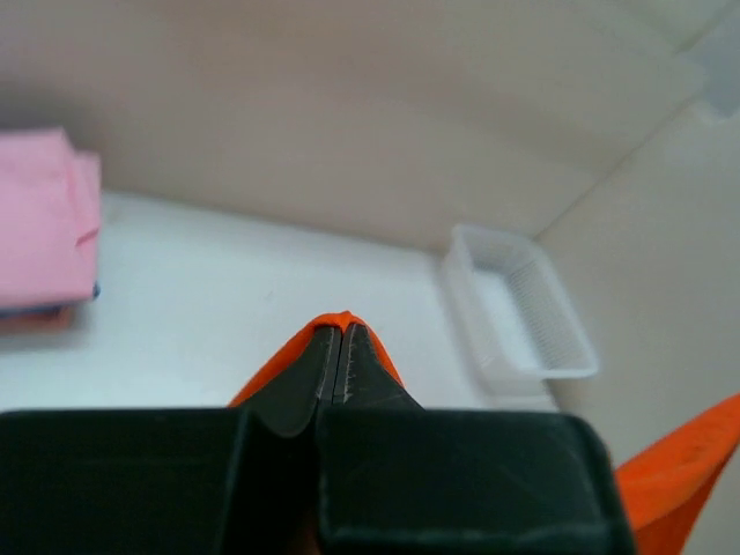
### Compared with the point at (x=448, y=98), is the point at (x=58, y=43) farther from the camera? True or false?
False.

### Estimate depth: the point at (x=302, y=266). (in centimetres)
81.4

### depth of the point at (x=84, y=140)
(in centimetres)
65.8

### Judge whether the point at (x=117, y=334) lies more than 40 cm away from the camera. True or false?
True.

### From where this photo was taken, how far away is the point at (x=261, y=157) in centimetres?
74.3

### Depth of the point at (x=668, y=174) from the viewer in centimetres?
81.6

